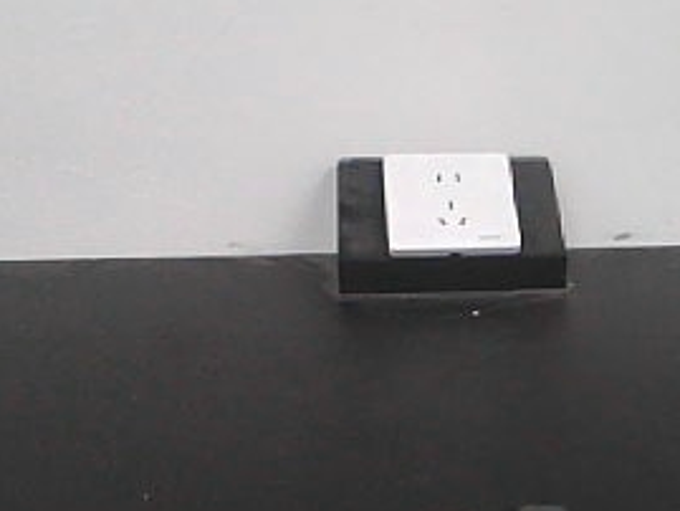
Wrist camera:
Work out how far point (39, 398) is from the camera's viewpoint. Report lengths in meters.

0.657 meters.

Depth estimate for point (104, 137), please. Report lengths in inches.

33.5 inches.

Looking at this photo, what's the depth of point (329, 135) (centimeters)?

85.1 centimeters.

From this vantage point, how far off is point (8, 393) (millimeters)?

665 millimeters.

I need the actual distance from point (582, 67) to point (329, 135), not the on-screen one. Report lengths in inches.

7.0 inches.

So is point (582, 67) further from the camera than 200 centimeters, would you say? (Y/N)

N.

